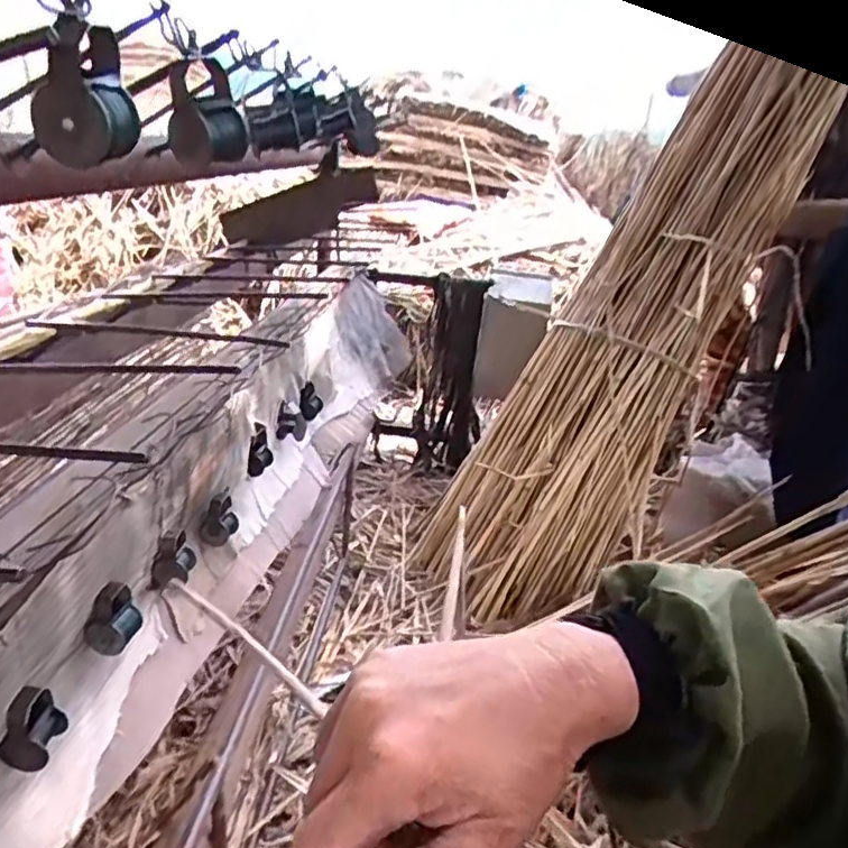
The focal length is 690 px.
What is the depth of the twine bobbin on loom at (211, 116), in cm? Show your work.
Edge pixels: (207, 57), (207, 166)
Actual size ≈ 8.2 cm
Size in the image = 166 − 57 = 109 px
Depth = focal length × actual size / size in the image = 690 × 8.2 / 109 = 51.9 cm
